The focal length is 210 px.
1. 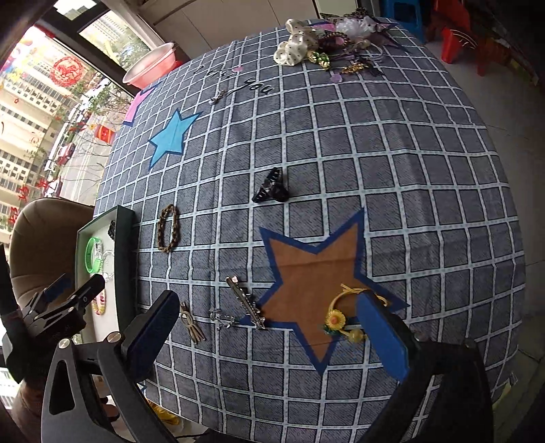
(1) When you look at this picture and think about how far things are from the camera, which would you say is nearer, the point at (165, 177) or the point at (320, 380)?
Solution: the point at (320, 380)
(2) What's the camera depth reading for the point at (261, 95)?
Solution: about 266 millimetres
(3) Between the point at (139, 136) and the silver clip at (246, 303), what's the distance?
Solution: about 420 millimetres
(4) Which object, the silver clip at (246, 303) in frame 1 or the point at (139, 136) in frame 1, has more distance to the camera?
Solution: the point at (139, 136) in frame 1
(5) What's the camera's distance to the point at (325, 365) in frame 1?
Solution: about 168 millimetres
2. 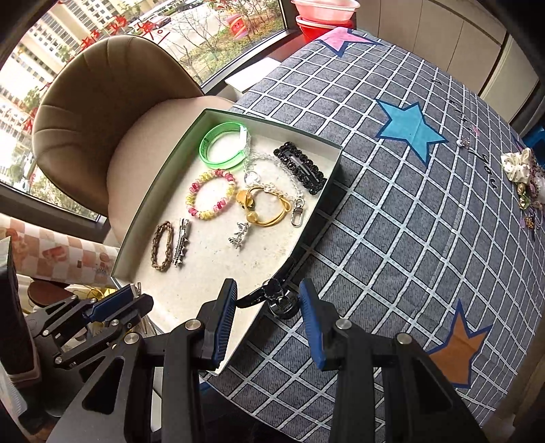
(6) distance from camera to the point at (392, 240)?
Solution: about 212 millimetres
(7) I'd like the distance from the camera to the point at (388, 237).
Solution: about 213 millimetres
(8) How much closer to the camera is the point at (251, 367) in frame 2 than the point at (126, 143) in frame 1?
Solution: 176 millimetres
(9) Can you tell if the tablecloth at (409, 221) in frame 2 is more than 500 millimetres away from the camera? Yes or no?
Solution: no
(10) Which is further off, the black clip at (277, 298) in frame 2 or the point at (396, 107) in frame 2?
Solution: the point at (396, 107) in frame 2
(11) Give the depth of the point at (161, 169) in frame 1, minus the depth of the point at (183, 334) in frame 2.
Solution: 231 millimetres
